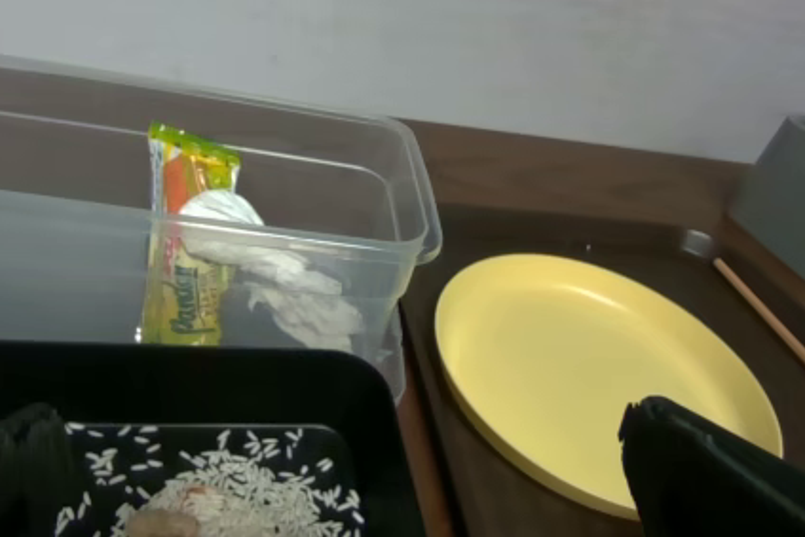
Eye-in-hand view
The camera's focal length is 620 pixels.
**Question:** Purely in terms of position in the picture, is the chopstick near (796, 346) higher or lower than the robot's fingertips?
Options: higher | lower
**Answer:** higher

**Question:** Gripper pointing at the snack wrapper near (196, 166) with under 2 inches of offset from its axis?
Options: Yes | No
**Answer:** No

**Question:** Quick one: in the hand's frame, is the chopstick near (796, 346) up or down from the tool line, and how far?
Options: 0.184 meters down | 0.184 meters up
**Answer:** 0.184 meters down

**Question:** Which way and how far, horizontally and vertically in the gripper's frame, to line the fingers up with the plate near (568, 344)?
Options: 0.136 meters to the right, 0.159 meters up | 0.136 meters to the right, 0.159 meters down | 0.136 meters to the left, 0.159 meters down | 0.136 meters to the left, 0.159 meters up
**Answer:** 0.136 meters to the right, 0.159 meters down

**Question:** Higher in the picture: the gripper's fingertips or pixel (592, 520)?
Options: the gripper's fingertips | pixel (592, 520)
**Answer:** the gripper's fingertips

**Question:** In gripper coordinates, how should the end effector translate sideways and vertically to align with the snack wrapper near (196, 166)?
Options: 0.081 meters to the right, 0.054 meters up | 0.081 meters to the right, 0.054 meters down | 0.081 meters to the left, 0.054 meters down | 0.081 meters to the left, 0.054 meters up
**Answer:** 0.081 meters to the left, 0.054 meters down

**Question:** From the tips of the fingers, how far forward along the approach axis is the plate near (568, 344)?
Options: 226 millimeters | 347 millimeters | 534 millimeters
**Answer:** 226 millimeters

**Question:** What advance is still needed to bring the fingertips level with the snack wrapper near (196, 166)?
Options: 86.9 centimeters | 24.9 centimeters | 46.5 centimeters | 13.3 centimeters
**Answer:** 24.9 centimeters

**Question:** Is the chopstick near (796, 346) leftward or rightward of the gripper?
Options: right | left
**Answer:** right

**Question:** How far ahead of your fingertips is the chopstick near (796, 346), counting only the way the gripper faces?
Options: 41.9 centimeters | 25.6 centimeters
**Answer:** 25.6 centimeters

